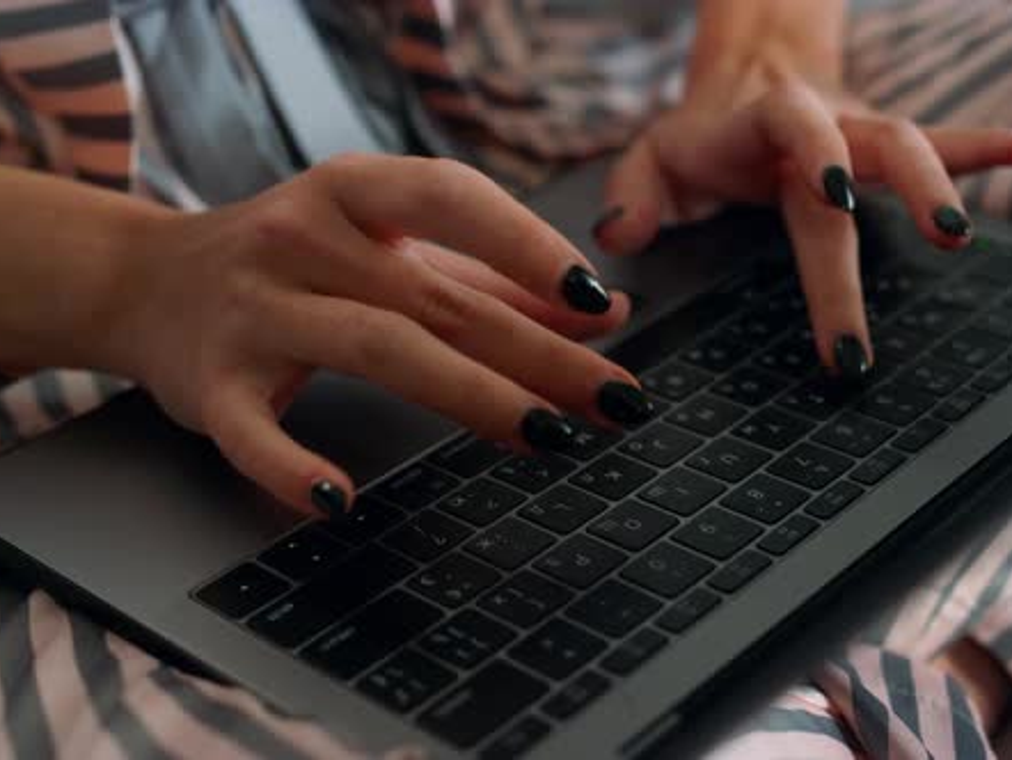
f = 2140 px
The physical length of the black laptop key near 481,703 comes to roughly 25 millimetres.
